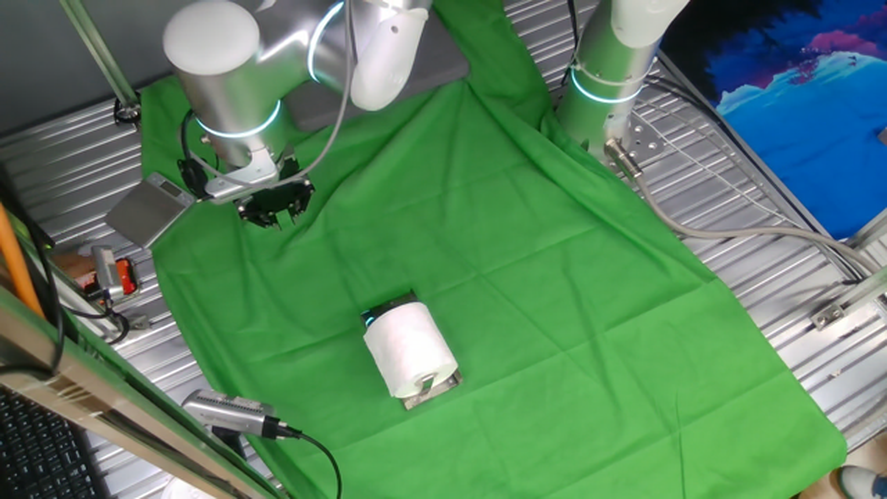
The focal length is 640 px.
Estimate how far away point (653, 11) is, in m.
0.912
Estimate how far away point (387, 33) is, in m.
0.676
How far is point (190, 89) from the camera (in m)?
0.673
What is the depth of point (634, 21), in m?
0.924
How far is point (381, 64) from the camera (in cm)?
68.4
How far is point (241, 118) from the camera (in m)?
0.715
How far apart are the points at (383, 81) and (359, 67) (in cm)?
3.0
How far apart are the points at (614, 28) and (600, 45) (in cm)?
4.7
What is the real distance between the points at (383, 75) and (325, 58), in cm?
6.7
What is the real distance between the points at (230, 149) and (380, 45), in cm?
22.9
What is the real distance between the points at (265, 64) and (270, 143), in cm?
13.0
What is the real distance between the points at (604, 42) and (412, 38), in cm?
41.0
